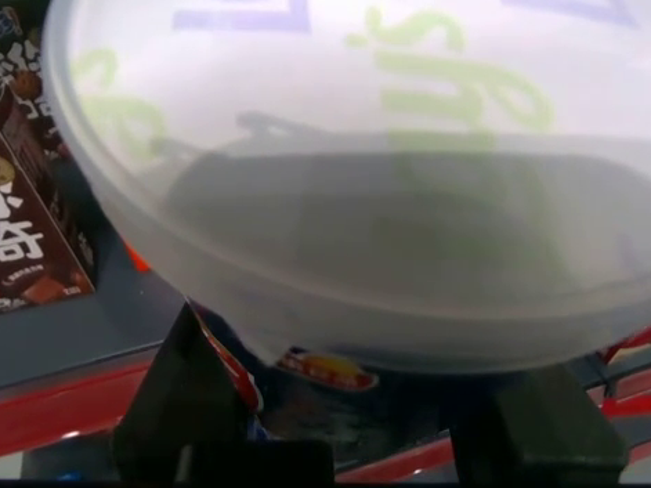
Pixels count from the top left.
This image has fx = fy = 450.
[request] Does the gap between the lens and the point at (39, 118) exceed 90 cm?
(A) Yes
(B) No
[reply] (B) No
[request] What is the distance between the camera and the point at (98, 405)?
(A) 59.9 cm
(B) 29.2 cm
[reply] (B) 29.2 cm
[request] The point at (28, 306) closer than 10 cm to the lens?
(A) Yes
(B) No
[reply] (B) No
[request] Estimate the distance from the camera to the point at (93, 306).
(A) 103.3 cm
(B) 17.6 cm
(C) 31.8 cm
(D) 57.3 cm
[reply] (C) 31.8 cm
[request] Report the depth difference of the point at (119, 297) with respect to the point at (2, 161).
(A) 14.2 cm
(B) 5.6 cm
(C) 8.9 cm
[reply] (C) 8.9 cm
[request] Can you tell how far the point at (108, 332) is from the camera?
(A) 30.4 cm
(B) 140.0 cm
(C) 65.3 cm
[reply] (A) 30.4 cm
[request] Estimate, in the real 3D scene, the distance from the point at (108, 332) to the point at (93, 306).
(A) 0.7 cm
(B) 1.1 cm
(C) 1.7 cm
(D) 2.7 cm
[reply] (D) 2.7 cm
